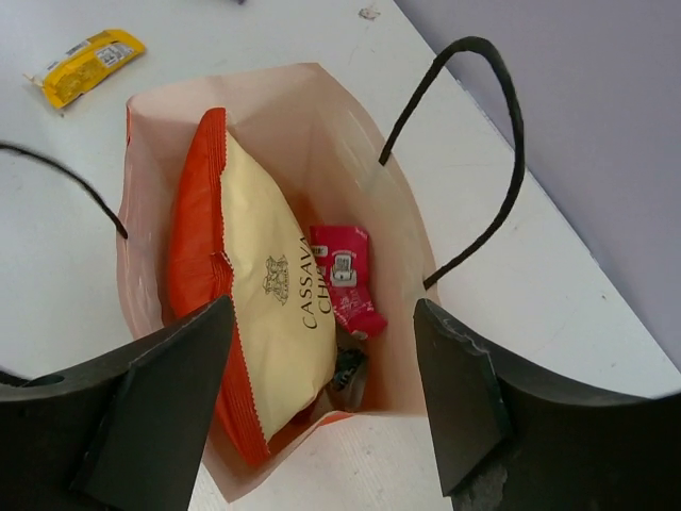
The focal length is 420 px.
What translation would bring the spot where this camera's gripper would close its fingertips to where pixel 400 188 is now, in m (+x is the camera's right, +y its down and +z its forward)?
(0.040, -0.057, 0.084)

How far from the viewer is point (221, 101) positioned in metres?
0.242

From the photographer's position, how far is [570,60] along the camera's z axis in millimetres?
442

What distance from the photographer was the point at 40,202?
0.468 meters

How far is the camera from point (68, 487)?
6.5 centimetres

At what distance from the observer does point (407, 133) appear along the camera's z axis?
0.553 m

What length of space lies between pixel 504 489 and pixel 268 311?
0.183 metres

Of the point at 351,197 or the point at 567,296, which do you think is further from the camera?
the point at 567,296

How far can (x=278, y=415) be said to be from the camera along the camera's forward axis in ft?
0.720

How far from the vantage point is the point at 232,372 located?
7.86 inches

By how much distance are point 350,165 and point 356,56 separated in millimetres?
388

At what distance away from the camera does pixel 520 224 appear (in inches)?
20.80

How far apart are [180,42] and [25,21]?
0.199 meters

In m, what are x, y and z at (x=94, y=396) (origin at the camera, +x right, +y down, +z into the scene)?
(-0.040, 0.022, 0.068)

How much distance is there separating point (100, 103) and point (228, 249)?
0.423 metres

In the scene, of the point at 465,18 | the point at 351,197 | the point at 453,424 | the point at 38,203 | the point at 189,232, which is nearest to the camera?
the point at 453,424

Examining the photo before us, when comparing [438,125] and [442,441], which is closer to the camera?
[442,441]

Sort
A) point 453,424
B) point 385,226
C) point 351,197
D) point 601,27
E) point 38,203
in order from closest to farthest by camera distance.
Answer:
1. point 453,424
2. point 385,226
3. point 351,197
4. point 601,27
5. point 38,203

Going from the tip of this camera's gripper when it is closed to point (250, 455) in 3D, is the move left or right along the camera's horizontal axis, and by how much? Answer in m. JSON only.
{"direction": "left", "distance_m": 0.035}

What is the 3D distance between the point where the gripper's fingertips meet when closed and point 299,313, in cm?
11.5

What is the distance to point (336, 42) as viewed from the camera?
23.18 inches

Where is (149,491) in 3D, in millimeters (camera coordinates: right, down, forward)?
(-40, 48, 87)

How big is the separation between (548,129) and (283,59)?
35.9cm

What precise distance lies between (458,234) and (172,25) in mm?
480

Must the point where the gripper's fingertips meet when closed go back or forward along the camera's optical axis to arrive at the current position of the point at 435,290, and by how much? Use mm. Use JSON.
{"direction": "forward", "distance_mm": 67}

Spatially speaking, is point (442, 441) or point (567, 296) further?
point (567, 296)

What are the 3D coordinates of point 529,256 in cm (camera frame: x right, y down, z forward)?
(23.4, -0.7, 51.5)
